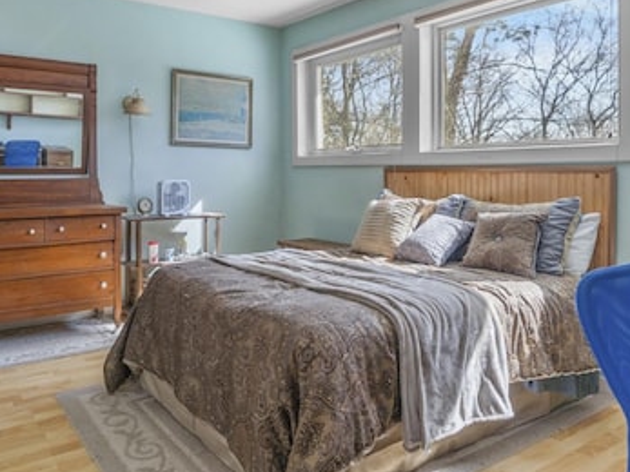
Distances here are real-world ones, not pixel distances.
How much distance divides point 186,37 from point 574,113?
118 inches

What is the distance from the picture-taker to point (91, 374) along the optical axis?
295cm

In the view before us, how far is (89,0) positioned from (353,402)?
142 inches

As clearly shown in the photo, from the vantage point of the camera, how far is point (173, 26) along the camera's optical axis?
4239 mm

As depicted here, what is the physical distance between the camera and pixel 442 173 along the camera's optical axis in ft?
12.1

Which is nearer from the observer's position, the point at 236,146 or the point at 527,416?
the point at 527,416

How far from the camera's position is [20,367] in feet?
9.88

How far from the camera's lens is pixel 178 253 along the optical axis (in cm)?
440

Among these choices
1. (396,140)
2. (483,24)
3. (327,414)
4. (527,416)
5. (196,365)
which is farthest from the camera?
(396,140)

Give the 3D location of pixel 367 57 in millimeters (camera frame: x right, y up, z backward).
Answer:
(423, 1494, -4340)

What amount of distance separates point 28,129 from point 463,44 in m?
3.17

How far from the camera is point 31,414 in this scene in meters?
2.44

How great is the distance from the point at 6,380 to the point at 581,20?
378 centimetres

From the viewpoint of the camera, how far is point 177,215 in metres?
4.15

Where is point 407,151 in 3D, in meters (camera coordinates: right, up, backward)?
(0.66, 0.63, -3.93)

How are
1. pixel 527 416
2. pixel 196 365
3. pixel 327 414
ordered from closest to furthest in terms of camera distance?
pixel 327 414 → pixel 196 365 → pixel 527 416

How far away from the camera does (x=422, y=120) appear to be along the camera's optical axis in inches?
151

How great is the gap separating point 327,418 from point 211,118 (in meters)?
3.42

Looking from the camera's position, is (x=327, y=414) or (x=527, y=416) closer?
(x=327, y=414)

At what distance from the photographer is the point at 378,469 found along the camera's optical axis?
1.97 m

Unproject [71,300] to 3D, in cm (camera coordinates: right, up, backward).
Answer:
(-163, -42, -345)

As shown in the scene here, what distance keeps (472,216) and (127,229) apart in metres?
2.58

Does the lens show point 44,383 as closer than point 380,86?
Yes
